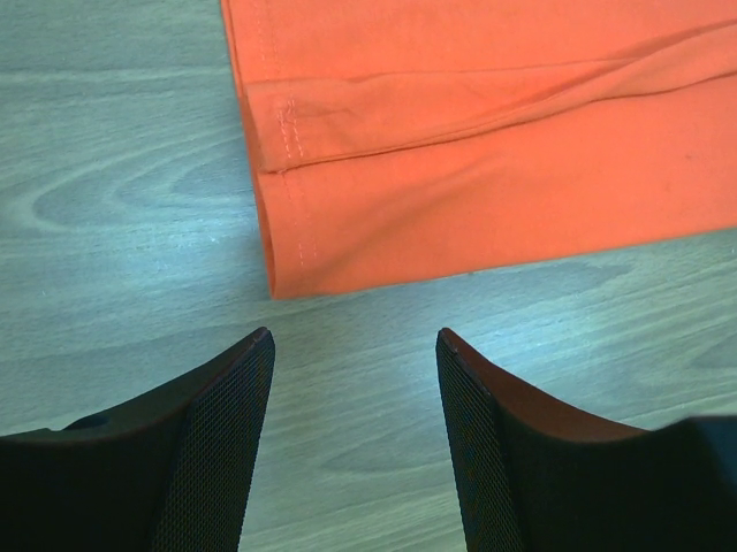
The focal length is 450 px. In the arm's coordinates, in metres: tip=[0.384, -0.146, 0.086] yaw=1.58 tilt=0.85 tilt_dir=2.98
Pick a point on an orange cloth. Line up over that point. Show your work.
Orange cloth: at (435, 138)
Spot straight below the gripper: (330, 314)
Offset right in the image ≈ 0.048 m
Offset up in the image ≈ 0.082 m
Image right, in the arm's axes = (cos(yaw), sin(yaw)) = (cos(1.58), sin(1.58)) = (-0.009, 1.000)
Image up, in the arm's axes = (-sin(yaw), cos(yaw)) = (-1.000, -0.009)
Move = offset right × image right + offset up × image up = 0.048 × (-0.009, 1.000) + 0.082 × (-1.000, -0.009) = (-0.082, 0.047) m
New position = tip + move = (0.384, -0.146) + (-0.082, 0.047) = (0.302, -0.099) m
Length of the move = √((-0.082)² + 0.047²) = 0.095 m
Lined up already (within 0.02 m)? 0.095 ≥ 0.02, so no
